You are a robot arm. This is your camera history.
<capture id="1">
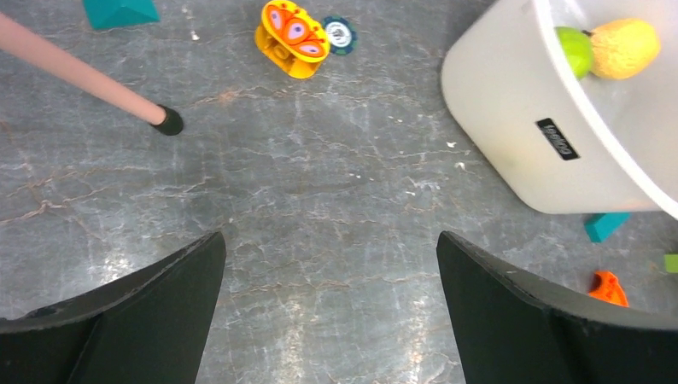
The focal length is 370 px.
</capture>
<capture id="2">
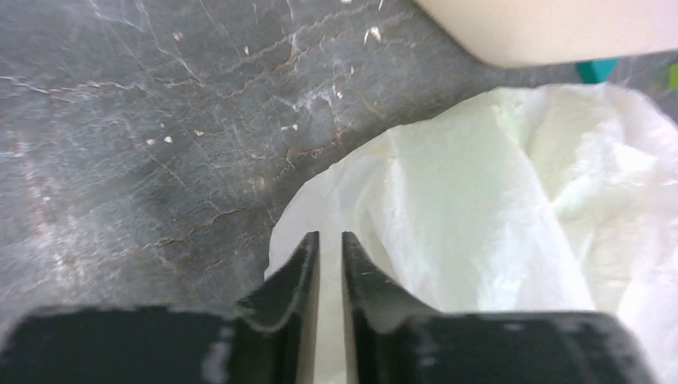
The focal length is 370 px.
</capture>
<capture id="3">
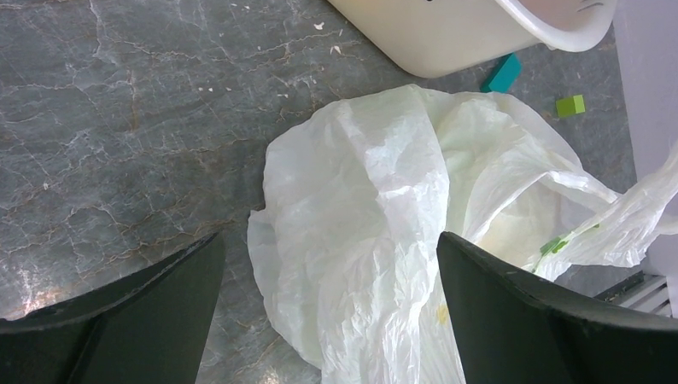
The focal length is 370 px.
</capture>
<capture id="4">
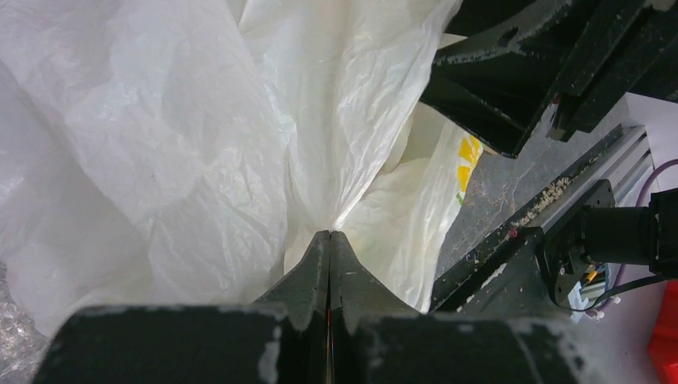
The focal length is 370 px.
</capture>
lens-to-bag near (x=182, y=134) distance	0.158 meters
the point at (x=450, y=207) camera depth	0.231 meters
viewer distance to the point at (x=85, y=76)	0.146 meters
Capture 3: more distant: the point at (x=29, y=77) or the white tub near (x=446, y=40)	The white tub near (x=446, y=40)
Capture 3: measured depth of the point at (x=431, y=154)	0.224 meters
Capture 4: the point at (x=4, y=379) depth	0.146 meters
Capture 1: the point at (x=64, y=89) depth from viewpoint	0.264 meters
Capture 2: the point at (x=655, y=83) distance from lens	0.368 meters
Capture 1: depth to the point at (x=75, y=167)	0.258 meters
